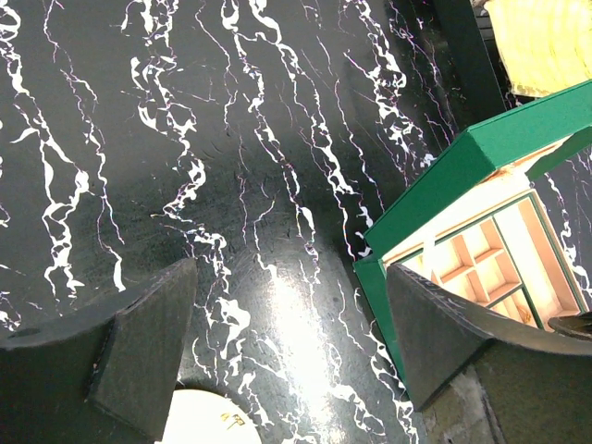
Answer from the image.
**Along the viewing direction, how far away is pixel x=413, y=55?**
Roughly 0.479 meters

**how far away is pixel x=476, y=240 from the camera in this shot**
Roughly 0.410 meters

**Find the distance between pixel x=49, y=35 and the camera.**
Roughly 0.348 meters

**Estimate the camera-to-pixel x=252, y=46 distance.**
Roughly 0.411 meters

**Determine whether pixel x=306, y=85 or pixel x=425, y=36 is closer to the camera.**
Pixel x=306, y=85

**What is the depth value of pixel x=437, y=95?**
Roughly 0.480 meters

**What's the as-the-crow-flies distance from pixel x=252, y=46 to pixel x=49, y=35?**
Roughly 0.202 meters

